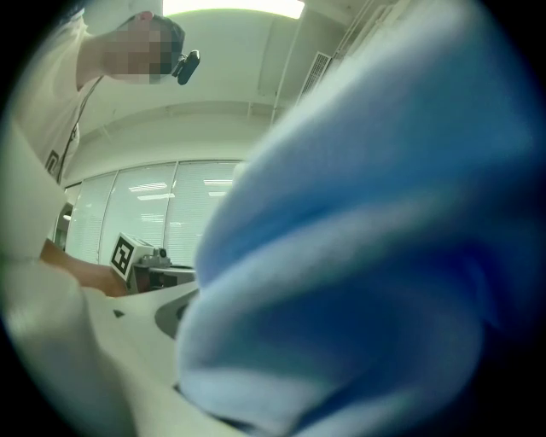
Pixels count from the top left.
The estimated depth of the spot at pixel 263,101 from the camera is 1.6 meters.
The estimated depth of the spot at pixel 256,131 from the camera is 1.8 meters.
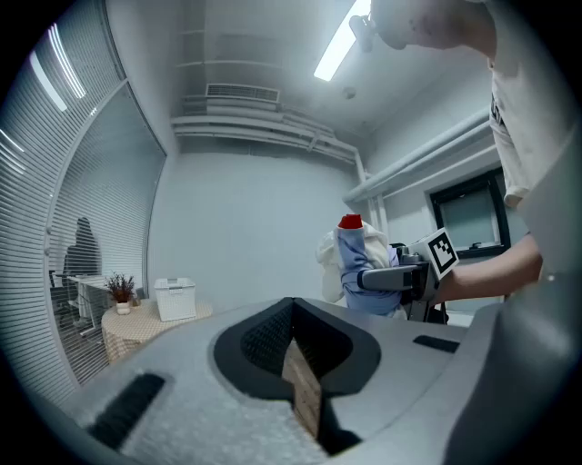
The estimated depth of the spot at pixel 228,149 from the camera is 1.8 meters.
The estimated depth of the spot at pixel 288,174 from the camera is 2.0 meters.
